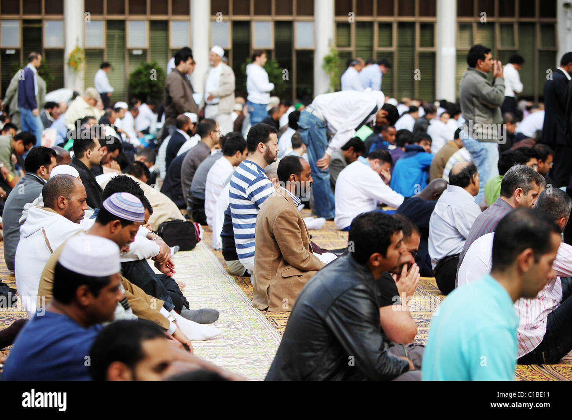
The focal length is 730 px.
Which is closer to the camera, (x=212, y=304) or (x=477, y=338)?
(x=477, y=338)

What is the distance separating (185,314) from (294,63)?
50.2 feet

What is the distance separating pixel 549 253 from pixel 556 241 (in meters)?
0.08

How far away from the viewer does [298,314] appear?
2.90 metres

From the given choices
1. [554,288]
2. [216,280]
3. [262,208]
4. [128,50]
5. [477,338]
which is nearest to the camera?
[477,338]

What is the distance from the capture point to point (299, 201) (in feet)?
18.4

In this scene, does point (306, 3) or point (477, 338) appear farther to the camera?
point (306, 3)

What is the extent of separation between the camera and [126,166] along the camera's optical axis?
26.7 feet

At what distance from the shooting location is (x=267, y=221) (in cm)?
535

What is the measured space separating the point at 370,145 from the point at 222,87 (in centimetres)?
328

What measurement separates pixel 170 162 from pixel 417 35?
11508mm

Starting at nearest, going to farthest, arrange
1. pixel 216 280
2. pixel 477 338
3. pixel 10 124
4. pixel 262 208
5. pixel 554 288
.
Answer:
pixel 477 338
pixel 554 288
pixel 262 208
pixel 216 280
pixel 10 124

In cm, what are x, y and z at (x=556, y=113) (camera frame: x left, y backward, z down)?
(-338, -907, -121)

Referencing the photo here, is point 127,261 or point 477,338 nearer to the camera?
point 477,338

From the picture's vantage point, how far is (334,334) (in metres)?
2.86

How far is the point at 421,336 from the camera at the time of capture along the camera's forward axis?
16.1 ft

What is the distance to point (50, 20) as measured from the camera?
19.1m

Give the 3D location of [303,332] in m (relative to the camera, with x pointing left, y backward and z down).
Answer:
(-0.07, -2.88, 0.48)

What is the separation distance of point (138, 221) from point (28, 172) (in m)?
3.02

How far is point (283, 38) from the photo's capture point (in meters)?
19.7

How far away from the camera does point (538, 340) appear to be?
4207 mm

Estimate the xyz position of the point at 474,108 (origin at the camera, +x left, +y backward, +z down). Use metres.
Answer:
(-2.18, -8.38, -1.17)

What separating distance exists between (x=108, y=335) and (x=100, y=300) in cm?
31
